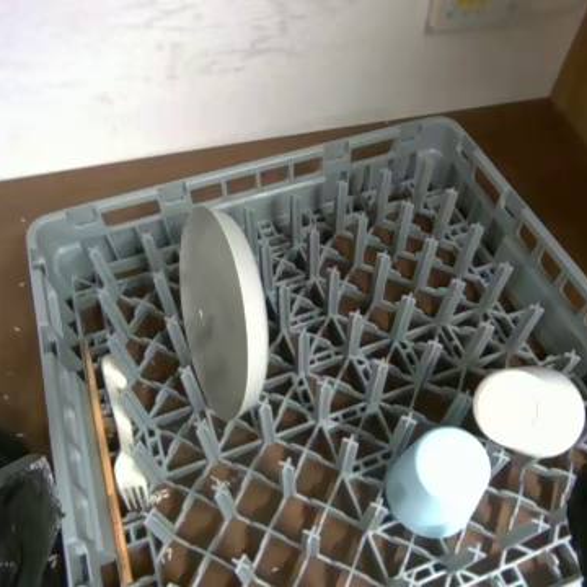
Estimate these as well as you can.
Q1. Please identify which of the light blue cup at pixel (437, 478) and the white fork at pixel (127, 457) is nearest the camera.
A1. the light blue cup

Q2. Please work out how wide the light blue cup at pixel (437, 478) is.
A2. 6.6 cm

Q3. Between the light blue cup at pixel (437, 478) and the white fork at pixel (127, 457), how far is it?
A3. 27.1 cm

